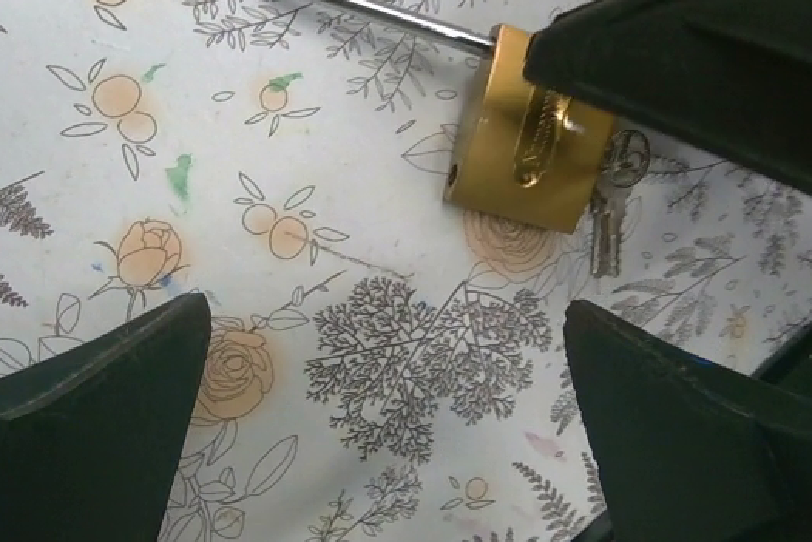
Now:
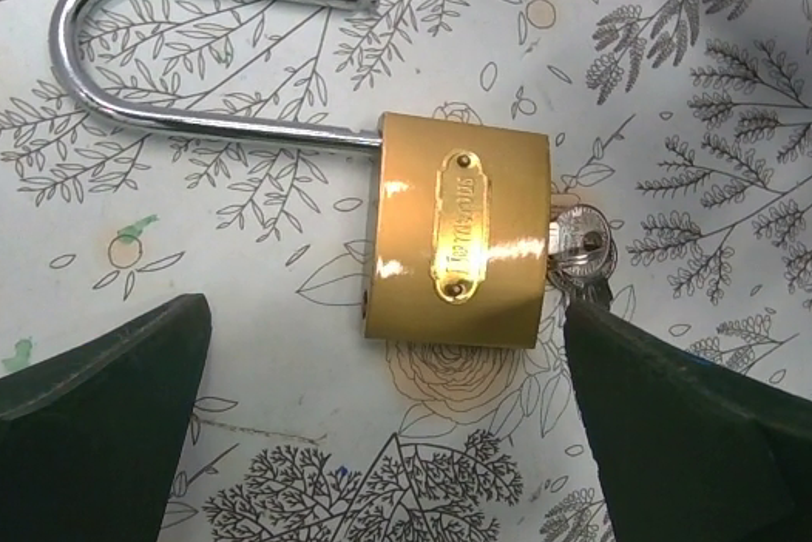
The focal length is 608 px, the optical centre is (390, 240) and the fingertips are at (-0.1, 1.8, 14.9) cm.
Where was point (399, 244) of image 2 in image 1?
[492, 134]
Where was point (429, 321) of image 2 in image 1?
[502, 199]
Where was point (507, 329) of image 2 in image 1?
[555, 216]
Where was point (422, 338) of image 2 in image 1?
[492, 211]
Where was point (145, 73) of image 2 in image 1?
out of view
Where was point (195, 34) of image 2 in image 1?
out of view
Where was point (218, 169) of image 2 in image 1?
[352, 46]
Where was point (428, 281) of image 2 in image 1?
[507, 168]
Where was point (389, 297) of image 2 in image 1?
[476, 174]
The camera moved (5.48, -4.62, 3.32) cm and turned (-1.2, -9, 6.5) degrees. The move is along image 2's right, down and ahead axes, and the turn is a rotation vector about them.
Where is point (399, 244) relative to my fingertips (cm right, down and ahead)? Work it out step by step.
Same point in image 1: (492, 134)
Lens distortion: small
Without the rotation = (492, 134) rotated by (1.2, 9, -6.5) degrees = (580, 100)
Disparity in x = 580 - 399 = 181 px
Pixels from centre = 580 - 390 = 190 px
Depth = (focal length * move right - pixels from centre * move ahead) / disparity = (608 * 5.48 - 190 * 3.32) / 181 = (3331.84 - 630.8) / 181 = 2701.04 / 181 = 14.9 cm
Right of the camera = (x - centre x) * depth / focal length = (399 - 390) * 14.9 / 608 = 0.2 cm
Down from the camera = (y - centre y) * depth / focal length = (244 - 240) * 14.9 / 608 = 0.1 cm
Offset = (right, down, depth) - fingertips = (0.2, 0.1, 14.9) - (-0.1, 1.8, 14.9) = (0.3, -1.7, 0.0) cm
Between the fingers? maybe
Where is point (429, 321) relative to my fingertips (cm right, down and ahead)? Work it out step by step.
Same point in image 1: (502, 199)
Lens distortion: small
Without the rotation = (502, 199) rotated by (1.2, 9, -6.5) degrees = (598, 166)
Disparity in x = 598 - 429 = 169 px
Pixels from centre = 598 - 390 = 208 px
Depth = (focal length * move right - pixels from centre * move ahead) / disparity = (608 * 5.48 - 208 * 3.32) / 169 = (3331.84 - 690.56) / 169 = 2641.28 / 169 = 15.6 cm
Right of the camera = (x - centre x) * depth / focal length = (429 - 390) * 15.6 / 608 = 1.0 cm
Down from the camera = (y - centre y) * depth / focal length = (321 - 240) * 15.6 / 608 = 2.1 cm
Offset = (right, down, depth) - fingertips = (1.0, 2.1, 15.6) - (-0.1, 1.8, 14.9) = (1.1, 0.3, 0.7) cm
Between the fingers? yes
